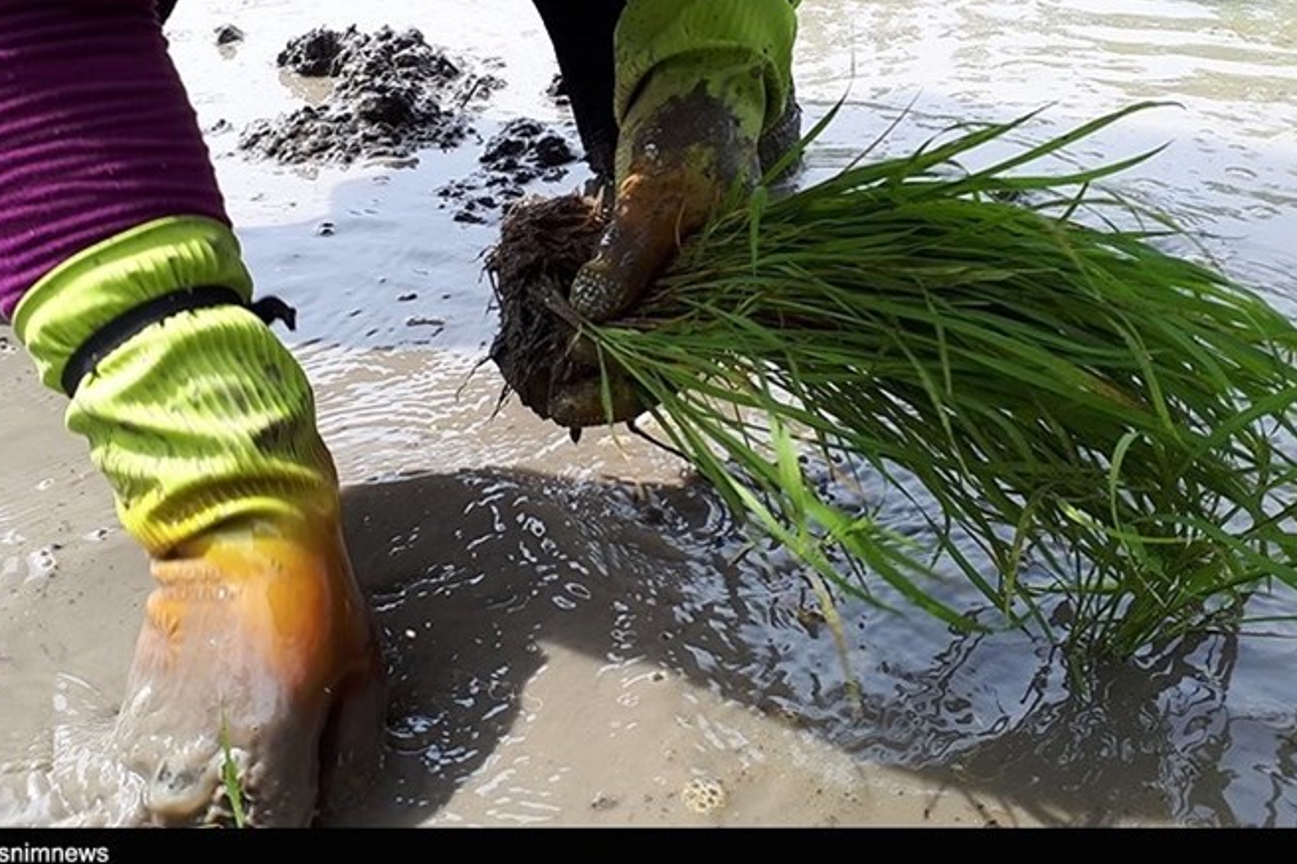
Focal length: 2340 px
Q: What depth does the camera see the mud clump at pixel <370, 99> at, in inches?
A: It's roughly 76.4in from the lens.
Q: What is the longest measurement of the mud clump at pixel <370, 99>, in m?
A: Looks like 0.220m.
